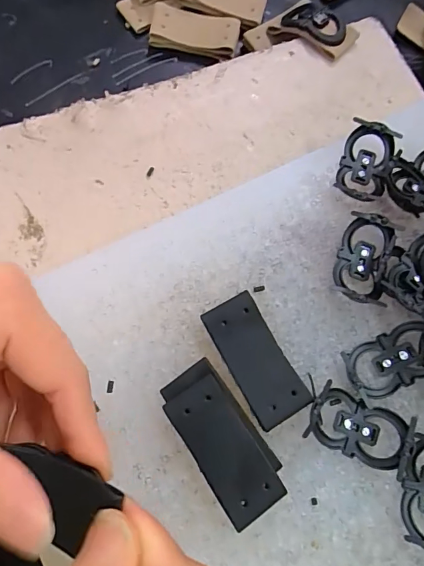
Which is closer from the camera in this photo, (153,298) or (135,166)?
(153,298)

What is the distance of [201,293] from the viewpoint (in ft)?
0.698

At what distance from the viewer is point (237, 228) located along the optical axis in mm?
224

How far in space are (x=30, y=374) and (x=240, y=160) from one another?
0.180m

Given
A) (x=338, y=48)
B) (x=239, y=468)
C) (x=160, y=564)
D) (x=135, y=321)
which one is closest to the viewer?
(x=160, y=564)

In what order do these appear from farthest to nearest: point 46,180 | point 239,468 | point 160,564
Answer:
point 46,180, point 239,468, point 160,564

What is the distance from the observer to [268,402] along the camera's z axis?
191 mm

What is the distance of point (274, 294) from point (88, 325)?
94 mm

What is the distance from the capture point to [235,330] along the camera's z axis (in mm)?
198

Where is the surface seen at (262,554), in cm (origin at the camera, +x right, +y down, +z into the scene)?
(2.2, 11.9, 18.2)

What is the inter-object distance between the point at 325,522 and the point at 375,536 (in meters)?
0.024

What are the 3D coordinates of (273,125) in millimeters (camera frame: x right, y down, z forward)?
(40, -102, 270)

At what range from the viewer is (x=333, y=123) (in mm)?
272

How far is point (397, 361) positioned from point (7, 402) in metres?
0.179

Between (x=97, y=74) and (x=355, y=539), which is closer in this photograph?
(x=355, y=539)

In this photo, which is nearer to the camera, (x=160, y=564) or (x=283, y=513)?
(x=160, y=564)

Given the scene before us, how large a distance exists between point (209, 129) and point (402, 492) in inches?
8.84

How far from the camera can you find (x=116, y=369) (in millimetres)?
198

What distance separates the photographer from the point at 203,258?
0.713 feet

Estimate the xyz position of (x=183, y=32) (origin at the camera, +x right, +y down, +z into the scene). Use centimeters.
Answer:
(-2.1, -18.1, 30.1)

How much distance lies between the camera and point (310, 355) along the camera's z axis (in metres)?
0.208

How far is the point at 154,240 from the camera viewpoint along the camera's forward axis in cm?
21.9

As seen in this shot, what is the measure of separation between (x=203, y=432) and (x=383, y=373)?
9.3 cm
